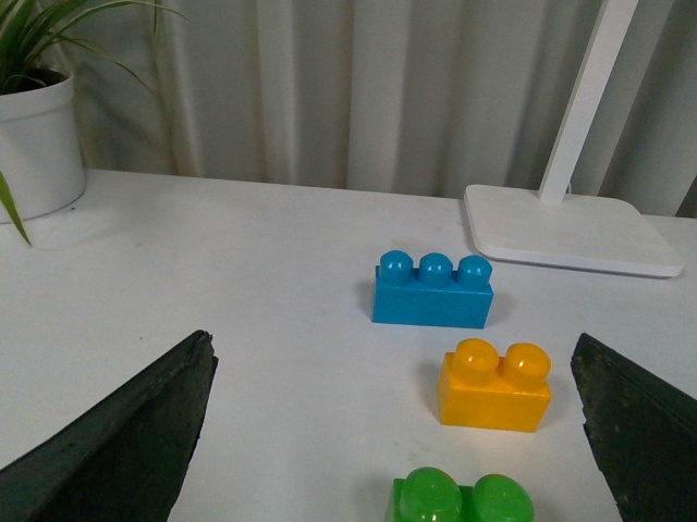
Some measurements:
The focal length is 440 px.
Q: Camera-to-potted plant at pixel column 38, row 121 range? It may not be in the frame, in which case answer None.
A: approx. 44.3 cm
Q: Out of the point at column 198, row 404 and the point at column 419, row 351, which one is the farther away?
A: the point at column 419, row 351
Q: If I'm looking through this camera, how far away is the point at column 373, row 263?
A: approx. 44.7 cm
